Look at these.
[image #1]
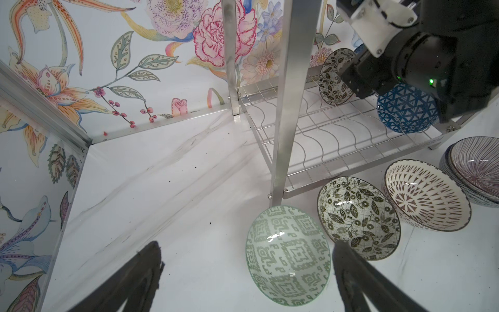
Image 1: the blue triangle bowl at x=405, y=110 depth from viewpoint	14.3 inches
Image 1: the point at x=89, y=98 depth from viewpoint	16.7 inches
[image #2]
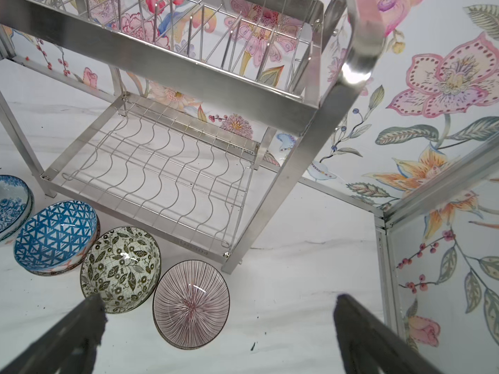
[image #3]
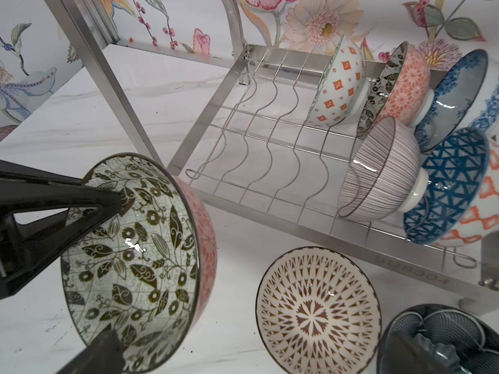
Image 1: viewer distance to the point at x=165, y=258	12.0 inches
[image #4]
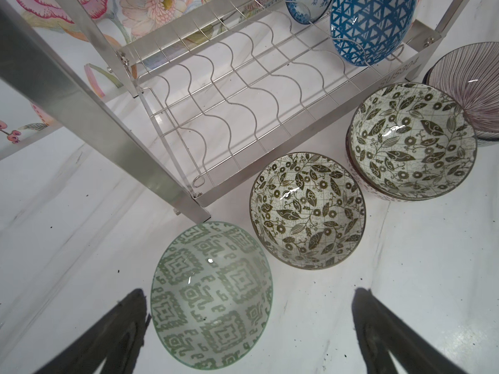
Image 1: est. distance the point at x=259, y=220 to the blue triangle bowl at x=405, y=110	14.4 inches
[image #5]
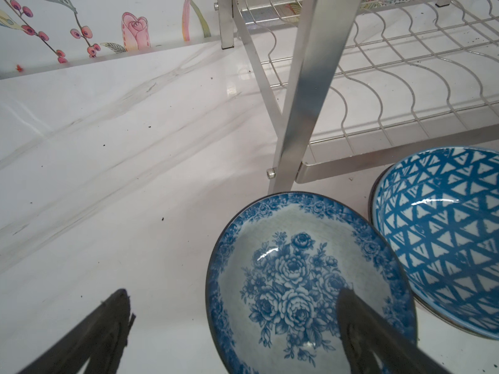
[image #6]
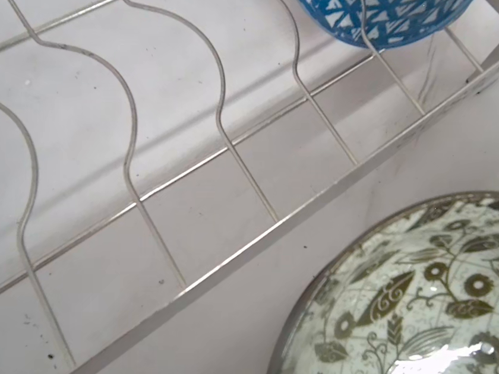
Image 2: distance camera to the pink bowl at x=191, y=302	15.3 inches
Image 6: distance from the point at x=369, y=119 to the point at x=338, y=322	4.3 inches
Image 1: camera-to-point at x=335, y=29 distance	19.3 inches
